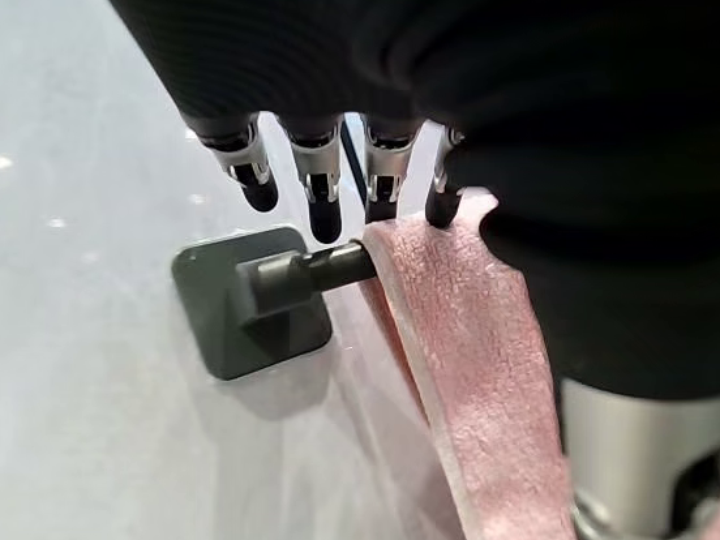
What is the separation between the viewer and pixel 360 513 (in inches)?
7.86

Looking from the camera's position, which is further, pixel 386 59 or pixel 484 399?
pixel 484 399

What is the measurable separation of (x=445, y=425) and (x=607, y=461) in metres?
0.10

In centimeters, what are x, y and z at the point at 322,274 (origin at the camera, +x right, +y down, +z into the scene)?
(-1.7, 0.2, 18.6)

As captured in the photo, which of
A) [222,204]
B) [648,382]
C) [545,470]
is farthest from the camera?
[222,204]

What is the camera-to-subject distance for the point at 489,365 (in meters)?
0.18

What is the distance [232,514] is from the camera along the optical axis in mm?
181

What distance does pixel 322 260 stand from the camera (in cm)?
18.7

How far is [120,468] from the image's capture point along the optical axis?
17.0cm

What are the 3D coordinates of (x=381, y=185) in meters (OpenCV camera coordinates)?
(0.009, -0.035, 0.175)

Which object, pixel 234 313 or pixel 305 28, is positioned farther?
pixel 234 313

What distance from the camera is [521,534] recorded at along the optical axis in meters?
0.16

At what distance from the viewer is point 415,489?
0.693 feet

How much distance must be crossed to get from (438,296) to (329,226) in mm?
59

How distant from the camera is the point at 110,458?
0.17m

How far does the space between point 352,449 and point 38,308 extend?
0.510 ft

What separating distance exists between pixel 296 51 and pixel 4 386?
180mm

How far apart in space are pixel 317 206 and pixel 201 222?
6.0cm

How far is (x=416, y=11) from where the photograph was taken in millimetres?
56

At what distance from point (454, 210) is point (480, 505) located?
12.5 centimetres

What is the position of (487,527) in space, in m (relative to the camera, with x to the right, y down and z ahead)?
(0.053, 0.108, 0.163)

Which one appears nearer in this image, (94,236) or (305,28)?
(305,28)

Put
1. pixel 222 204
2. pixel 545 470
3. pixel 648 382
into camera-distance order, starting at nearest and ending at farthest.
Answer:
pixel 648 382, pixel 545 470, pixel 222 204
